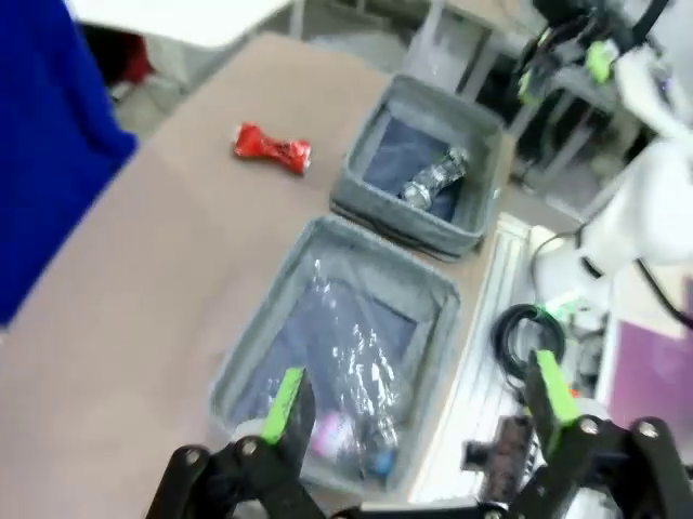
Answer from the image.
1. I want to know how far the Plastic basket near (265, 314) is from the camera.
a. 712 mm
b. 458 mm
b. 458 mm
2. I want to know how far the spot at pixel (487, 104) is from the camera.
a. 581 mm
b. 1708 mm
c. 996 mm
b. 1708 mm
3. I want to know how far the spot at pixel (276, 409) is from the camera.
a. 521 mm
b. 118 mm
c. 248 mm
b. 118 mm
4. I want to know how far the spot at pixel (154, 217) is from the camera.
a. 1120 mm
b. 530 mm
b. 530 mm
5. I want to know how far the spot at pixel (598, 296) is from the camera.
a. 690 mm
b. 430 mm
a. 690 mm
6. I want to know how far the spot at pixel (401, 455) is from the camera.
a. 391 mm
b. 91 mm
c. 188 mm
a. 391 mm
